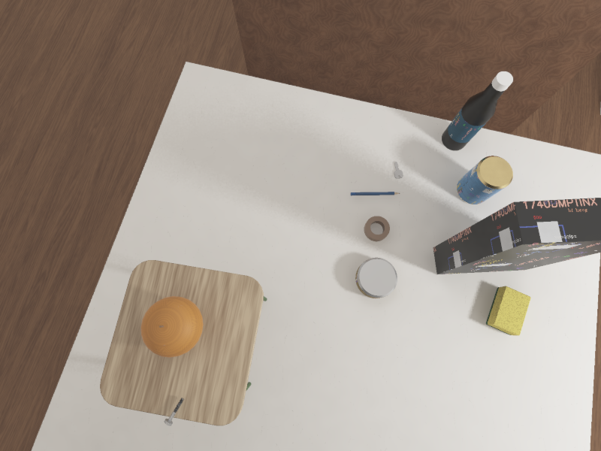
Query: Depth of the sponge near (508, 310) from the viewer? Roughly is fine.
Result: ~75 cm
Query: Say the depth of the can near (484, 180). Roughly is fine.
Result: ~75 cm
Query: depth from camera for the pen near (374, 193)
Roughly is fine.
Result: ~85 cm
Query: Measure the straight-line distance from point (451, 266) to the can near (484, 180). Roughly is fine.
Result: ~19 cm
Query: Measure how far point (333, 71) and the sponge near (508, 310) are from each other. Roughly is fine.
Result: ~102 cm
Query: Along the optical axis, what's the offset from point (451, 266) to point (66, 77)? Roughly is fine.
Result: ~98 cm
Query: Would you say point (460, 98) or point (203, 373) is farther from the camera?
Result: point (460, 98)
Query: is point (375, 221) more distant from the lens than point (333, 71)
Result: no
